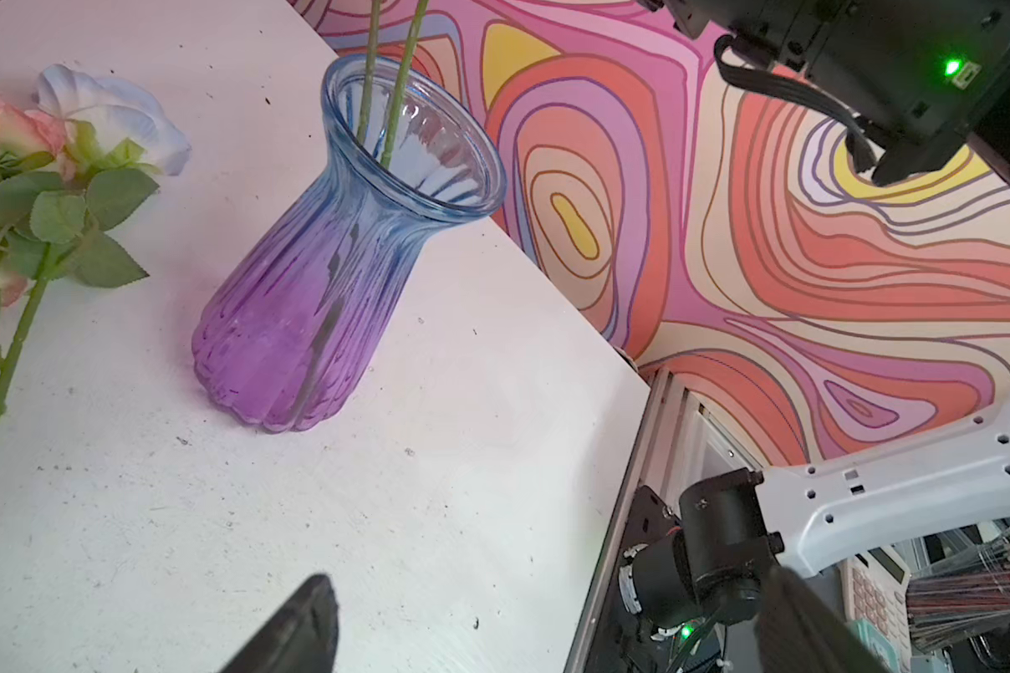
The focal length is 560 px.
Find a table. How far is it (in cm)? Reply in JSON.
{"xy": [173, 533], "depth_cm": 30.9}
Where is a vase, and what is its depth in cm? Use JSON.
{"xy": [336, 282], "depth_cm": 30.4}
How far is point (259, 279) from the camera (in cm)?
31.8
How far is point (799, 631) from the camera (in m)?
0.08
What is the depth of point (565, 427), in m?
0.56
